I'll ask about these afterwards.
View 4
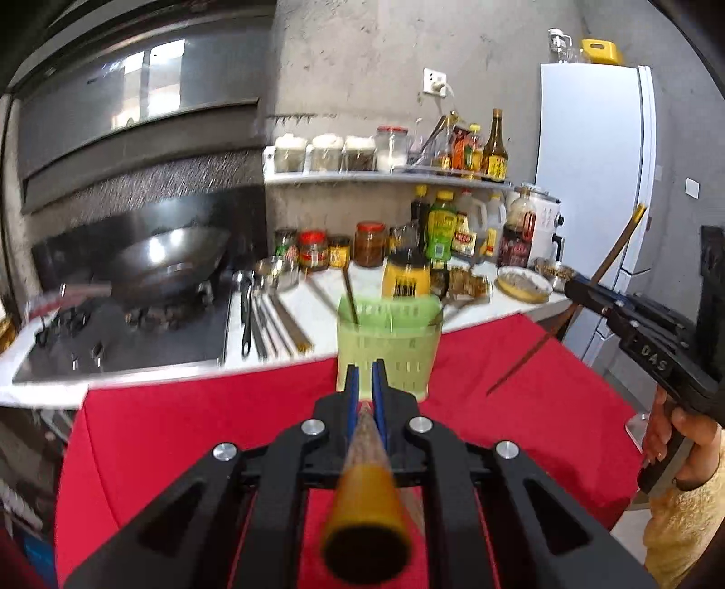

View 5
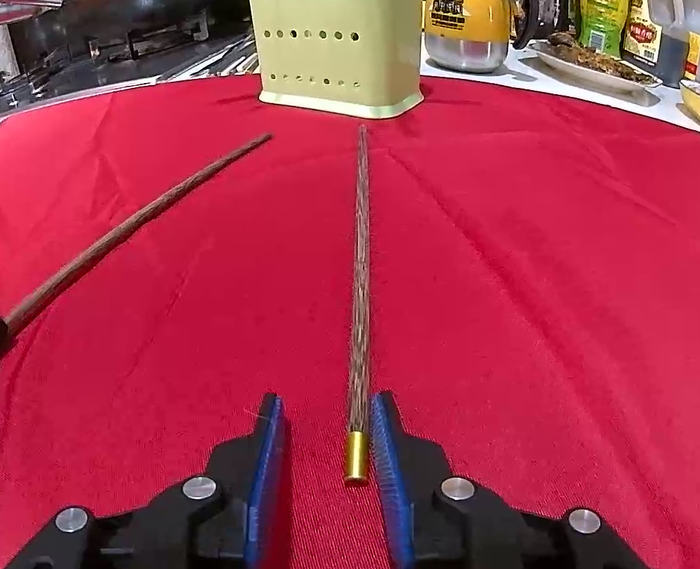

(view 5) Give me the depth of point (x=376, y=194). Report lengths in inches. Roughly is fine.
9 inches.
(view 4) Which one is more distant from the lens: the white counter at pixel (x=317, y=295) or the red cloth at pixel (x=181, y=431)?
The white counter.
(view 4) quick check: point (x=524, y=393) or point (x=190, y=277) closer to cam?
Point (x=524, y=393).
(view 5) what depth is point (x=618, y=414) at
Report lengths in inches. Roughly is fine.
5 inches.
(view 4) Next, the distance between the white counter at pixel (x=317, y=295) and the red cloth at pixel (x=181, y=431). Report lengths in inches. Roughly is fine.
18 inches.
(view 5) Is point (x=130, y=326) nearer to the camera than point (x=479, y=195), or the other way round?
Point (x=130, y=326).
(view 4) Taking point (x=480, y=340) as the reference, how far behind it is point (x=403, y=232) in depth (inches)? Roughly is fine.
12 inches.
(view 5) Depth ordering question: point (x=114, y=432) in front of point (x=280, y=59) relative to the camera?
Yes.
